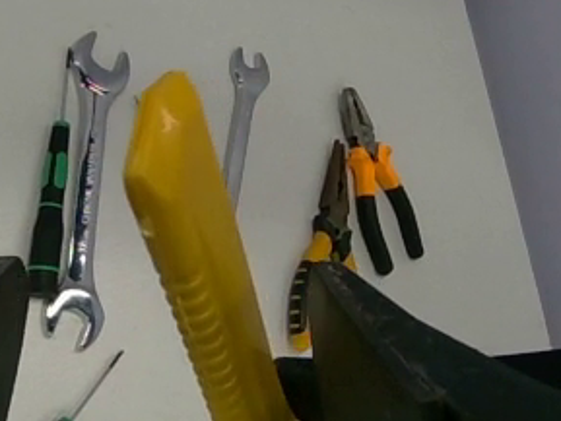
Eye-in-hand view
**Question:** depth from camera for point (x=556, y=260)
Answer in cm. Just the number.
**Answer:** 76.6

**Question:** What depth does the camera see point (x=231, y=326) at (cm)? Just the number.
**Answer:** 13.3

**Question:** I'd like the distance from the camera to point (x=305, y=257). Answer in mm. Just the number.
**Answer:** 517

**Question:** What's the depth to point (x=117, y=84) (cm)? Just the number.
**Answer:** 44.1

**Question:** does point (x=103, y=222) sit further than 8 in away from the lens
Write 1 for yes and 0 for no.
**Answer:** 1

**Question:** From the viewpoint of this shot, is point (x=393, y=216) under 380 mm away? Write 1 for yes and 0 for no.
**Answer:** 0

